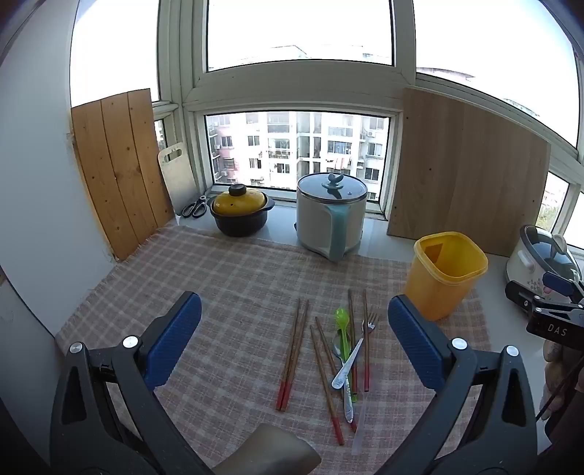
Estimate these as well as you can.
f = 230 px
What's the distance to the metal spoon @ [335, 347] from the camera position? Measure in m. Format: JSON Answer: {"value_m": 0.335}
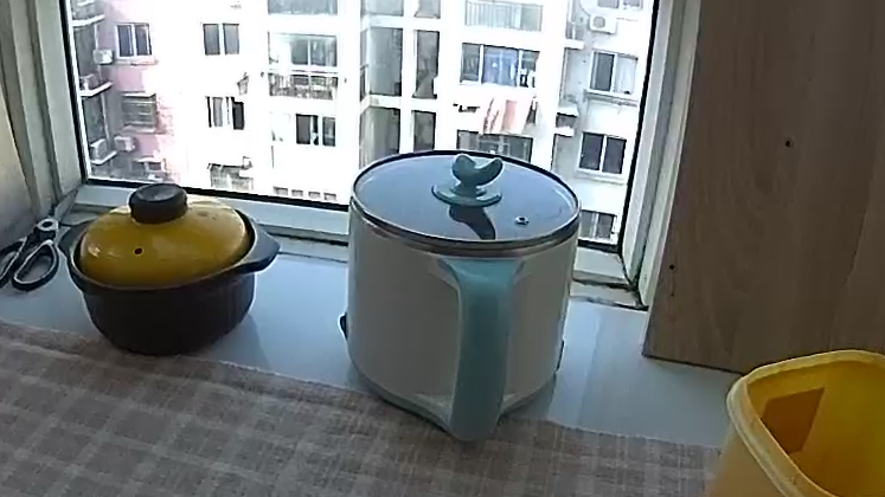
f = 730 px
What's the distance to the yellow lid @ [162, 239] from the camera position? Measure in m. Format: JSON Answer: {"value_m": 0.575}
